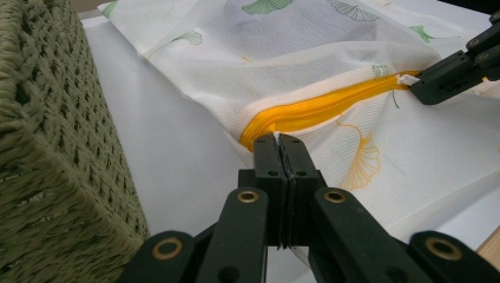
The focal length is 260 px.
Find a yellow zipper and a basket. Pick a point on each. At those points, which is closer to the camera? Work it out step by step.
Yellow zipper: pixel (293, 117), depth: about 14.0 cm
Basket: pixel (73, 228), depth: about 8.4 cm
Comparison: 8.4 < 14.0
Closer: basket
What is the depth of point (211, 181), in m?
0.184
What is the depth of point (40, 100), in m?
0.080
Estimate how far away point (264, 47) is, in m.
0.243
